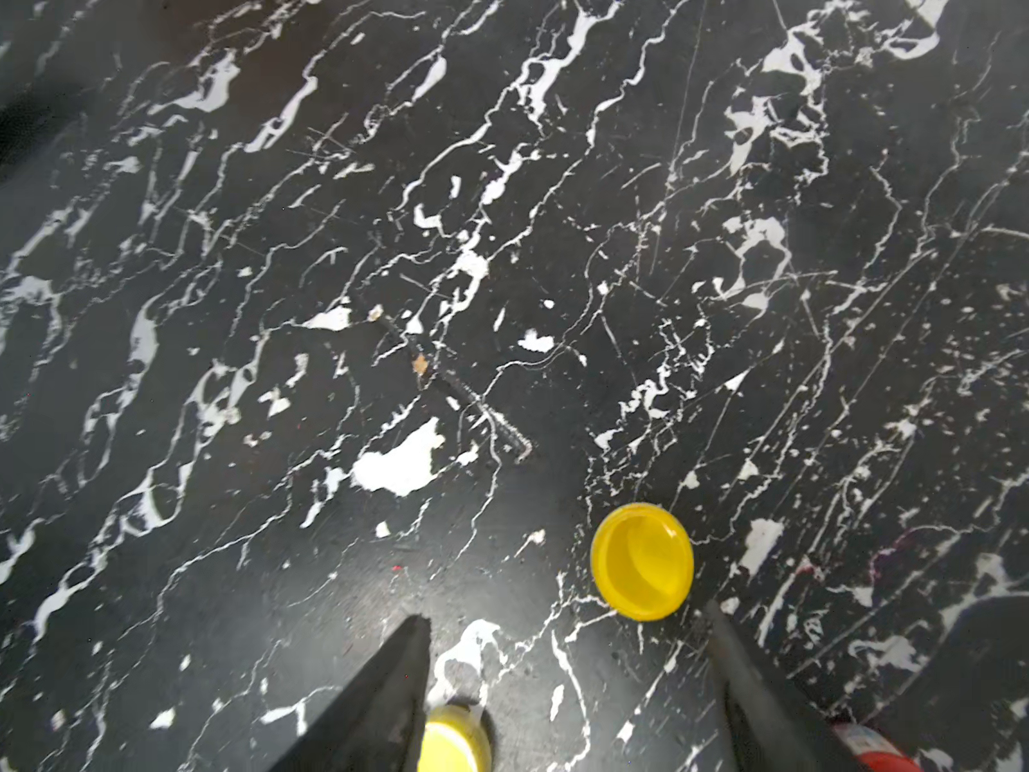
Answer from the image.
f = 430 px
* **the yellow lid at (x=643, y=561) est. width:** 31 mm
* **camera depth of the yellow lid at (x=643, y=561):** 131 mm
